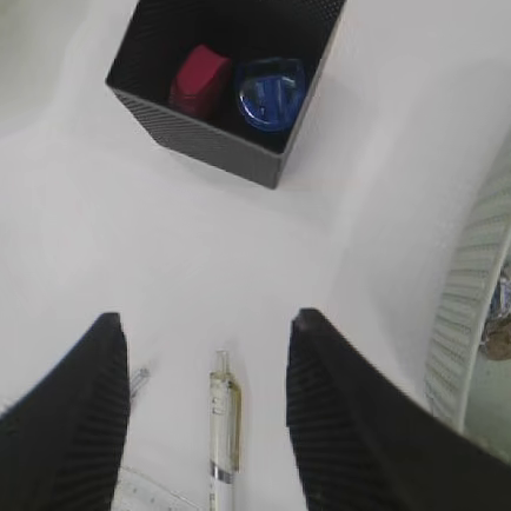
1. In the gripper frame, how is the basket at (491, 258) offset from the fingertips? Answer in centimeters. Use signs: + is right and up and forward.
(11.1, -3.6, 9.0)
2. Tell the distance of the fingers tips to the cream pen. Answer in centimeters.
19.9
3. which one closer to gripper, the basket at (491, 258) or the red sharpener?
basket
